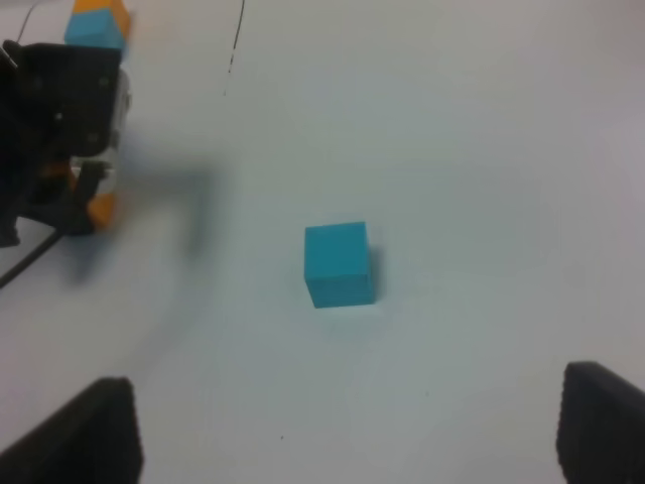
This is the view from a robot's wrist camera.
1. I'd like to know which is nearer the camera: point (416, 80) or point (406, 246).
point (406, 246)
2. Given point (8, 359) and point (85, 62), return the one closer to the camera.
point (85, 62)
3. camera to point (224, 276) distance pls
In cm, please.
44.5 cm
